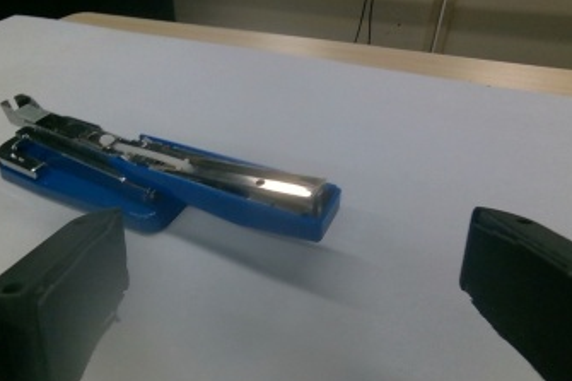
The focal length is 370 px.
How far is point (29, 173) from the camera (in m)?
0.213
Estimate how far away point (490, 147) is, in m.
0.220
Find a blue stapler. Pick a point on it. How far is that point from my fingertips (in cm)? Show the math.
Where the fingertips would meet: pixel (288, 219), depth: about 11.2 cm
Blue stapler: pixel (149, 176), depth: about 17.7 cm
Ahead = object depth - fingertip depth = 17.7 - 11.2 = 6.5 cm
Right of the fingertips: about -6.1 cm
Down from the fingertips: about -1.6 cm
Total distance = sqrt(ahead^2 + right^2 + down^2) = sqrt(6.5^2 + (-6.1)^2 + (-1.6)^2) = 9.1 cm
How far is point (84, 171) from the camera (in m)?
0.205
